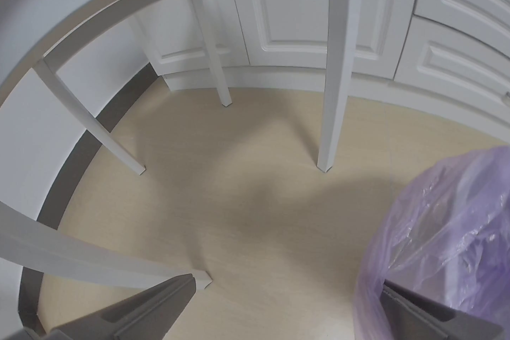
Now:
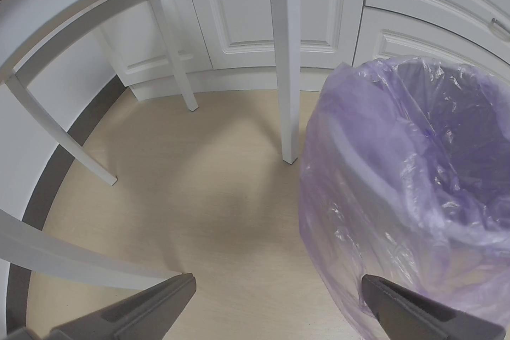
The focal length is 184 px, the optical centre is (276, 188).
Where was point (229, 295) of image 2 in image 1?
[251, 299]
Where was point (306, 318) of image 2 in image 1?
[325, 330]
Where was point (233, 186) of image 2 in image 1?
[264, 188]
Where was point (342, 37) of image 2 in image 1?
[387, 44]
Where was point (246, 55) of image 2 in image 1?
[285, 53]
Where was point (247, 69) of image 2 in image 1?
[285, 68]
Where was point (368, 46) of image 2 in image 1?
[413, 56]
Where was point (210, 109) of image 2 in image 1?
[244, 106]
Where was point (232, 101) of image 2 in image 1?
[267, 99]
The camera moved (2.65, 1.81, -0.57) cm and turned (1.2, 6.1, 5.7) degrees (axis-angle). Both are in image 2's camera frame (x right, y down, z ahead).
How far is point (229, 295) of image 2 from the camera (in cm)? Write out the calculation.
Match in image 1: (251, 299)
Lens distortion: too large to triangulate
Depth ~ 27.8 cm
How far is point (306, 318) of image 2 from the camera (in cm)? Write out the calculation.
Match in image 1: (325, 330)
Lens distortion: too large to triangulate
Depth ~ 25.3 cm
